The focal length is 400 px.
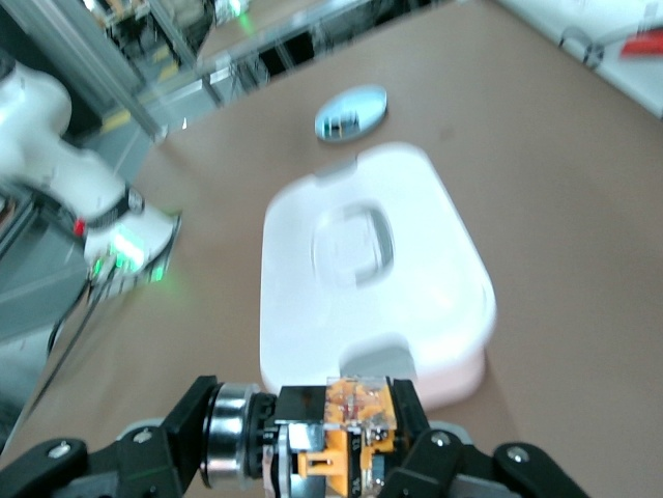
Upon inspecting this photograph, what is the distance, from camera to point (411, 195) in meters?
0.487

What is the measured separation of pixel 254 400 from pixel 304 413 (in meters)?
0.022

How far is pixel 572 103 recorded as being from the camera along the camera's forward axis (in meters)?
0.707

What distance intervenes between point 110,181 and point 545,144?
0.818m

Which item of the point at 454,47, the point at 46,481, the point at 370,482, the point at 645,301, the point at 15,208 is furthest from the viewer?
the point at 15,208

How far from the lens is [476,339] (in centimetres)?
35.9

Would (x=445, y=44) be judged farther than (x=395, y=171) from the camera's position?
Yes

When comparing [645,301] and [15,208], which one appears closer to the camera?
[645,301]

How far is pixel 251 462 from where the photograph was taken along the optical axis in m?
0.129

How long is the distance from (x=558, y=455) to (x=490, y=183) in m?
0.415

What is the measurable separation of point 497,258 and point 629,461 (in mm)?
268

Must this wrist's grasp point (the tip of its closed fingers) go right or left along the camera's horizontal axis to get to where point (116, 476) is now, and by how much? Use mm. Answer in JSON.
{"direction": "left", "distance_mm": 45}

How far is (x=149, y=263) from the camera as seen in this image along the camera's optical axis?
2.952 feet

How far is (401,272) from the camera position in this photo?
42.0 centimetres

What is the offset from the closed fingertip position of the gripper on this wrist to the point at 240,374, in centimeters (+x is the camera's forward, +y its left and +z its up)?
(43.6, 12.9, -12.5)

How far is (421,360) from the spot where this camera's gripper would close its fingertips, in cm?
22.0

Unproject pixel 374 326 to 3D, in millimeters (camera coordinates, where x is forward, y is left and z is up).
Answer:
(391, -39, -73)

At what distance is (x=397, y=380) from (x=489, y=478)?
0.051 meters

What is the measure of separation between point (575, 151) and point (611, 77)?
209mm

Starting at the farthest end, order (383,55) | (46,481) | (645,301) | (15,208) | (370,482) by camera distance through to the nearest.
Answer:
(15,208) > (383,55) > (645,301) > (370,482) > (46,481)

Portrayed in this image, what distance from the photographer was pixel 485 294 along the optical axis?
0.371m

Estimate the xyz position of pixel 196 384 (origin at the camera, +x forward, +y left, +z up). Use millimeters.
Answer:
(147, 51, -49)

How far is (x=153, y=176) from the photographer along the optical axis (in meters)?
1.227

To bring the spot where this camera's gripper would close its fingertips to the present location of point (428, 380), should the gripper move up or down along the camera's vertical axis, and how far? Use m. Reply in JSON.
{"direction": "down", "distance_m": 0.066}

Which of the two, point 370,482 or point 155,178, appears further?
point 155,178

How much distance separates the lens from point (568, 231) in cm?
54.1

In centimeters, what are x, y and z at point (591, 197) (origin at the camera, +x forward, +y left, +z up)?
(56.2, -36.4, 7.5)
